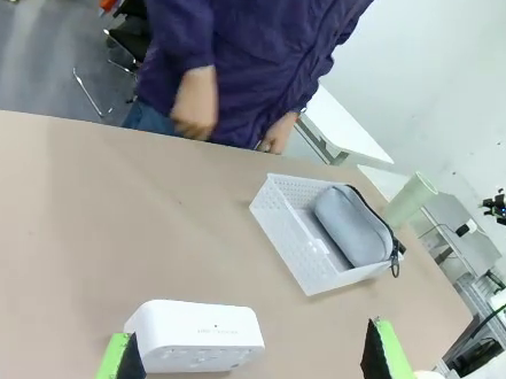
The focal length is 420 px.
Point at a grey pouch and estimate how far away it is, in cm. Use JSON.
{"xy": [364, 238], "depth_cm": 78.8}
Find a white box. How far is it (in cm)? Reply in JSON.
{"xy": [183, 337], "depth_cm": 36.7}
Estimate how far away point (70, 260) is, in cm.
44.2
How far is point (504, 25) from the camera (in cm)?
255.2
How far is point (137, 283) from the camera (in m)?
0.477
